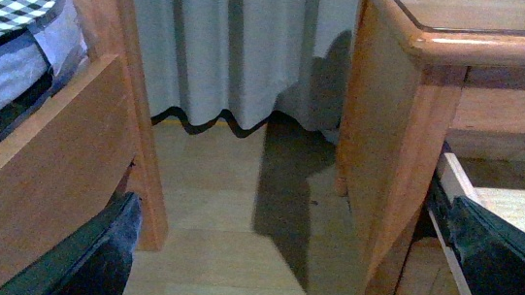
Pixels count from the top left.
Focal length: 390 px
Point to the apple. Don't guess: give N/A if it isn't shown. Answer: N/A
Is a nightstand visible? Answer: Yes.
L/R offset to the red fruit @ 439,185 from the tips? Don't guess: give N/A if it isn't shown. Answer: N/A
